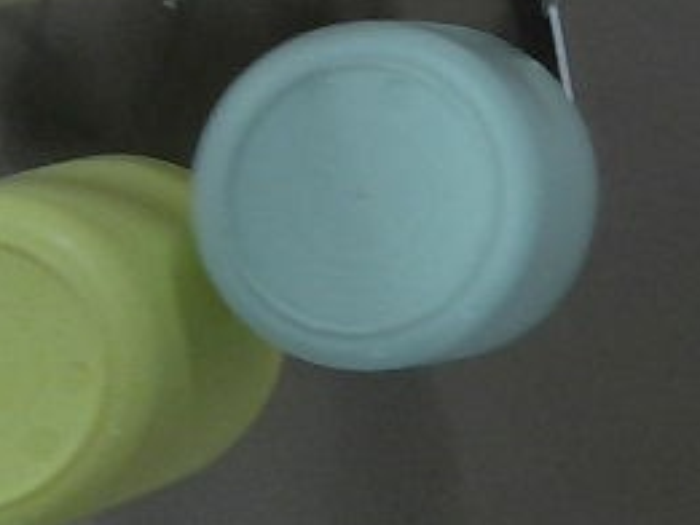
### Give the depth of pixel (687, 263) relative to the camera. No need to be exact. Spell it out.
Thirty centimetres.

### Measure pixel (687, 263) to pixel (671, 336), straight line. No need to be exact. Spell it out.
Two centimetres.

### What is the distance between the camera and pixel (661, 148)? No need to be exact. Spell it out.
Twenty-nine centimetres.

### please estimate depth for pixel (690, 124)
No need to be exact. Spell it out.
Twenty-nine centimetres.

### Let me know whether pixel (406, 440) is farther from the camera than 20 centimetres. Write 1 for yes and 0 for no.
1

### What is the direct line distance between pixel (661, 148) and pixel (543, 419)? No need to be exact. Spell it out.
Seven centimetres.

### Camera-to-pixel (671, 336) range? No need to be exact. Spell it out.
Thirty centimetres.

